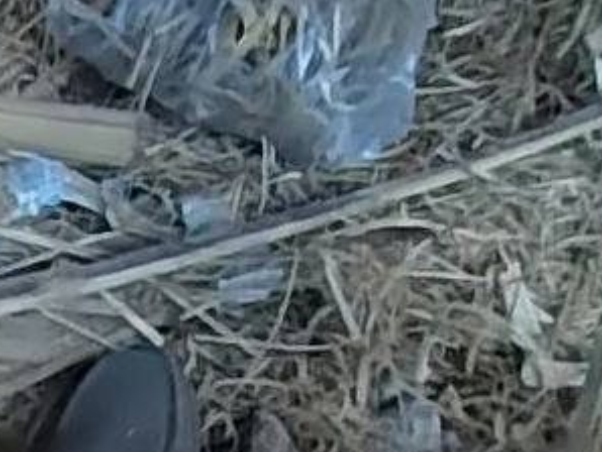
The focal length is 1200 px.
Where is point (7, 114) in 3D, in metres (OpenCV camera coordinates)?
(-0.222, -0.084, 0.889)

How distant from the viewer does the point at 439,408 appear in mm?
810

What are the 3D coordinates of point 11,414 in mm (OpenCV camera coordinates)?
(-179, 117, 735)

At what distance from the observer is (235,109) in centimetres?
90.9

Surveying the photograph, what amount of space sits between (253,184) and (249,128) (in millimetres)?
53

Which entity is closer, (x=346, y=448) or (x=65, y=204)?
(x=346, y=448)

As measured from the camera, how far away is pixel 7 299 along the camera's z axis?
0.721m

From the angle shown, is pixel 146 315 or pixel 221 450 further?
pixel 146 315

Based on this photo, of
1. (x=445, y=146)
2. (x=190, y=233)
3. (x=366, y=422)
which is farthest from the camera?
(x=445, y=146)

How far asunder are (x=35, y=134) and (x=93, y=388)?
0.242m

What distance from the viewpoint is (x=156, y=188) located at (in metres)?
0.881

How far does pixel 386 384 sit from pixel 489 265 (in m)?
0.115

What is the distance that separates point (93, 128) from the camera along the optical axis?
0.888 metres

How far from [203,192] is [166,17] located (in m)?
0.139

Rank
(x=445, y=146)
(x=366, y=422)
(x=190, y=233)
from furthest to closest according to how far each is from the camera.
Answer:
(x=445, y=146), (x=190, y=233), (x=366, y=422)

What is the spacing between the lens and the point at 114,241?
0.821 meters

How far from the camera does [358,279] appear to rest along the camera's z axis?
2.586ft

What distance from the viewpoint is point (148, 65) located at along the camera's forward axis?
2.989 feet

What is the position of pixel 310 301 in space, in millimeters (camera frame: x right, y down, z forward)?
(6, 51, 815)

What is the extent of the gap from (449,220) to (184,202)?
19.0 centimetres

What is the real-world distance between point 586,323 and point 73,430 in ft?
1.231

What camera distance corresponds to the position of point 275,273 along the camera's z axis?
81.7 cm
